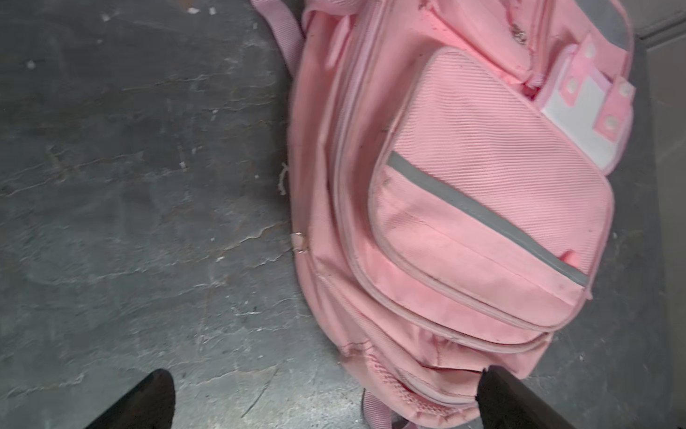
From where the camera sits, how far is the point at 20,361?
0.556ft

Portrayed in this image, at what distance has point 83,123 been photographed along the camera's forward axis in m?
0.191

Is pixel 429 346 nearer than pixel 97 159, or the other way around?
pixel 97 159

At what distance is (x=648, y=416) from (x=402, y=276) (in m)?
0.618

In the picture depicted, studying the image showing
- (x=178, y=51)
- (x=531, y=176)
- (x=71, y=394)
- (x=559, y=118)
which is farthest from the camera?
(x=559, y=118)

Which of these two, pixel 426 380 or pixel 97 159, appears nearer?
pixel 97 159

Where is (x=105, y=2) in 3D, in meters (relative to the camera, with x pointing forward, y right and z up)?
(0.201, -0.160, 0.133)

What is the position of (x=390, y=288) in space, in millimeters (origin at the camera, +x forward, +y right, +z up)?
(216, 32, -47)

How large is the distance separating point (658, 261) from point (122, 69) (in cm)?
85.9

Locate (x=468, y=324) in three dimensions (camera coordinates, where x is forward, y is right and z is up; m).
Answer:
(0.245, 0.094, -0.078)

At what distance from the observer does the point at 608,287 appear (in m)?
0.512

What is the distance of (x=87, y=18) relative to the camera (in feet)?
0.642

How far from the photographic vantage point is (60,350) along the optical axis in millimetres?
178

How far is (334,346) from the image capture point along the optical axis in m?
0.266

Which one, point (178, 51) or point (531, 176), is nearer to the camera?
point (178, 51)

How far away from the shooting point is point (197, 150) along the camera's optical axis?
0.224 metres

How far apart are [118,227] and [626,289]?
0.709m

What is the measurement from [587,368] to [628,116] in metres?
0.332

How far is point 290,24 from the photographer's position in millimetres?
259

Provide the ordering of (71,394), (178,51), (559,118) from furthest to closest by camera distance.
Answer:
(559,118)
(178,51)
(71,394)

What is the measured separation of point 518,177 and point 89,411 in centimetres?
32.3

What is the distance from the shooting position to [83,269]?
0.186 m

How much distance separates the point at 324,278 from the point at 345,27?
16.2 cm
